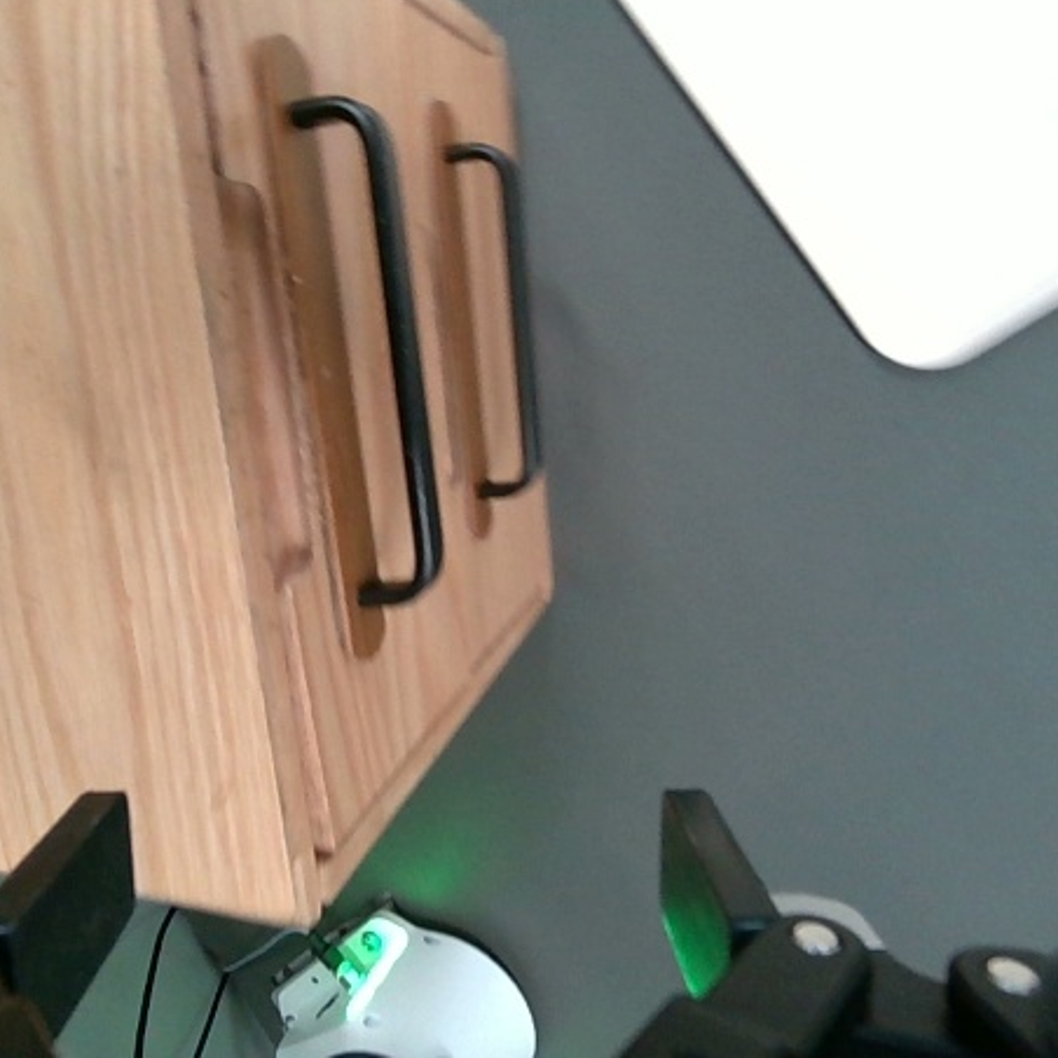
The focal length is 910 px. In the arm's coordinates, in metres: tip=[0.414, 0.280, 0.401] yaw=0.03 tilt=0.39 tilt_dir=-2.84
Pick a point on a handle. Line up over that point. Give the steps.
Handle: pixel (310, 111)
Going straight down, the gripper lands at: (693, 432)
Error right in the picture ≈ -0.089 m
Error up in the picture ≈ 0.143 m
Picture right, in the arm's axes = (cos(yaw), sin(yaw)) = (cos(0.03), sin(0.03)) = (1.000, 0.030)
Picture up, in the arm's axes = (-sin(yaw), cos(yaw)) = (-0.030, 1.000)
Move = error right × picture right + error up × picture up = -0.089 × (1.000, 0.030) + 0.143 × (-0.030, 1.000) = (-0.093, 0.140) m
New position = tip + move = (0.414, 0.280) + (-0.093, 0.140) = (0.321, 0.420) m
Length of the move = √((-0.093)² + 0.140²) = 0.168 m
Lined up already (within 0.02 m)? 0.168 ≥ 0.02, so no
